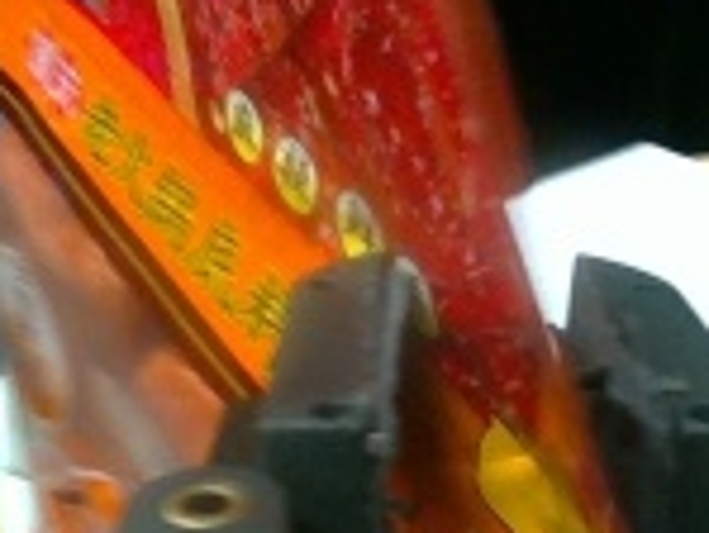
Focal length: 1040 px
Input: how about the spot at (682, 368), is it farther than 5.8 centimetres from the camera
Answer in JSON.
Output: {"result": true}
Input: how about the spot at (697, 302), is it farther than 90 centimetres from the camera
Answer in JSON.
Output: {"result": false}
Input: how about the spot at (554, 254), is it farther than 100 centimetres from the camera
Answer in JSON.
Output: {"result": false}
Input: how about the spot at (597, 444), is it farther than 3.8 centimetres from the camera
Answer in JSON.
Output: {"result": true}
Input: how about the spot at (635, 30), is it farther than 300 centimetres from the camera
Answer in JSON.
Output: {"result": false}
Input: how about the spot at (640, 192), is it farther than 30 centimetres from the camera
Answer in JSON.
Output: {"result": true}
